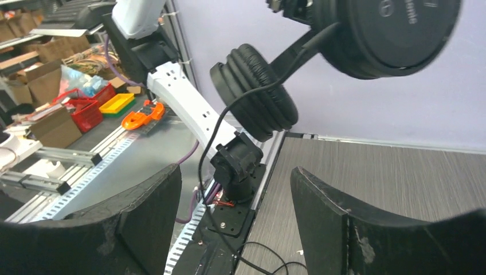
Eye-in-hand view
**Which way is the black ear cup near [387, 30] from the fingertips, left or right, and how far?**
Right by 123 mm.

**From the fingertips, how far forward (along the gripper axis) is the black ear cup near [387, 30]?**
115 mm.

